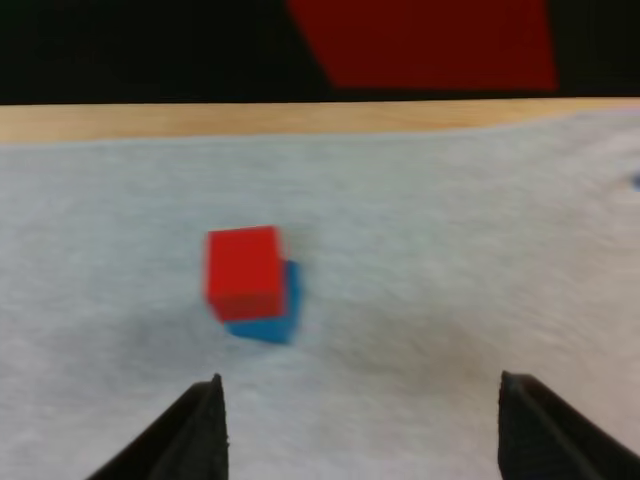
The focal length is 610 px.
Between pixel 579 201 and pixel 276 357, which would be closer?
pixel 276 357

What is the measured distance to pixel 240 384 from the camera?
37.4 centimetres

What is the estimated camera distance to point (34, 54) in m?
0.49

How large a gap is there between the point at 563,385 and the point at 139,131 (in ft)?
1.14

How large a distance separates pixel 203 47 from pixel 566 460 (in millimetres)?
453

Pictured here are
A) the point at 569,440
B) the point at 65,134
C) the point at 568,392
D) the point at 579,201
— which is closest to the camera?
the point at 569,440

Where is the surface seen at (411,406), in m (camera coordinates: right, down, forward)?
(0.050, 0.094, 0.365)

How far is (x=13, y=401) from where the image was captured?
0.37 meters

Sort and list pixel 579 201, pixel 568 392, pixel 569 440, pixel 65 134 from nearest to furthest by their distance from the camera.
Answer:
pixel 569 440 → pixel 568 392 → pixel 579 201 → pixel 65 134

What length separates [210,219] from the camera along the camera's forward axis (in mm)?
428

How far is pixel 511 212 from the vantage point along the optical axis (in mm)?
423

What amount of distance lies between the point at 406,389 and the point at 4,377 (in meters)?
0.25

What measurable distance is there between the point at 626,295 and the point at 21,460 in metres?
0.38

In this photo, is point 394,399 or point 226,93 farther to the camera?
point 226,93

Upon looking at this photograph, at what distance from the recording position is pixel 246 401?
0.37m

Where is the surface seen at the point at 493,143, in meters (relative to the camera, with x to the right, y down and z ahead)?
(0.122, -0.078, 0.450)

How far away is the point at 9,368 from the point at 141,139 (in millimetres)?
185

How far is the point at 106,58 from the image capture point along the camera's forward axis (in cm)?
48.9

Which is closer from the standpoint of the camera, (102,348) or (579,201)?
(102,348)

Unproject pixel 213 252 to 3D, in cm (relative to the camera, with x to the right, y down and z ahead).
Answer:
(-6.1, 0.2, 32.6)

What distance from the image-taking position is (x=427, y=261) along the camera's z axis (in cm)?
40.8

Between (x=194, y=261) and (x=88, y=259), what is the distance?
0.07 metres

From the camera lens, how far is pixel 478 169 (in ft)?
1.45
